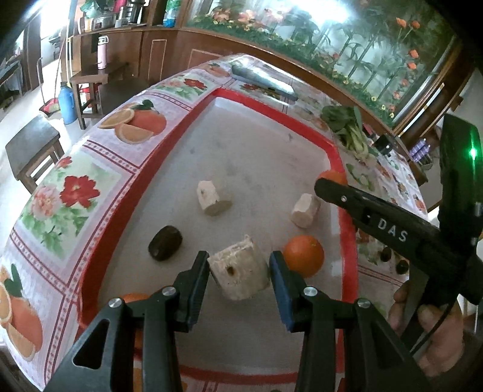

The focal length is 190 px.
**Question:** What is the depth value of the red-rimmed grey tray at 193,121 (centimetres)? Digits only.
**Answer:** 19.2

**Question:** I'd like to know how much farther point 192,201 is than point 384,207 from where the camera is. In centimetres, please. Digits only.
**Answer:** 7.3

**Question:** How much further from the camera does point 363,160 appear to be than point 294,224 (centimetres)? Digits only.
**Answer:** 14.2

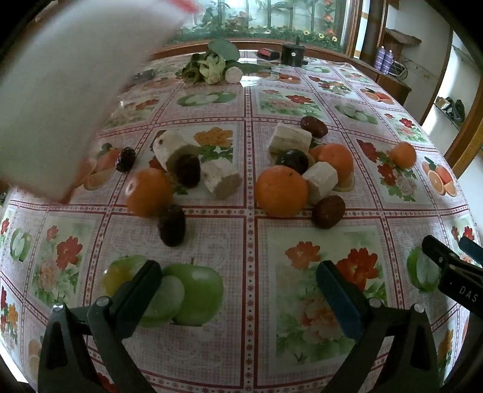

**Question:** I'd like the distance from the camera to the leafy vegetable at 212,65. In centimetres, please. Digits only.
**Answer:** 23.9

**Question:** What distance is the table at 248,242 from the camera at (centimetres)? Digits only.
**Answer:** 12.1

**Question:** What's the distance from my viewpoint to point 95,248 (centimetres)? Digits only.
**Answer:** 11.5

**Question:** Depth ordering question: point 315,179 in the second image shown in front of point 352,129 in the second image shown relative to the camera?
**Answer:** Yes.

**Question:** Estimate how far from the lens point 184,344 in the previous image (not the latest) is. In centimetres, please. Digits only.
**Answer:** 9.8

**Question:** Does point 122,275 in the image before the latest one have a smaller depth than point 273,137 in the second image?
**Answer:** Yes.

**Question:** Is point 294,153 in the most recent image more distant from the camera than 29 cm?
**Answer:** No.

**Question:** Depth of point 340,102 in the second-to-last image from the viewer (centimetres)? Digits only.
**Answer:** 97.7

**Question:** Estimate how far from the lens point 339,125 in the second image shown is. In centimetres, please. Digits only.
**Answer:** 20.3

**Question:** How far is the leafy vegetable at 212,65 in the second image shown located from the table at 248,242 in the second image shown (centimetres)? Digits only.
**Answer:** 28.9

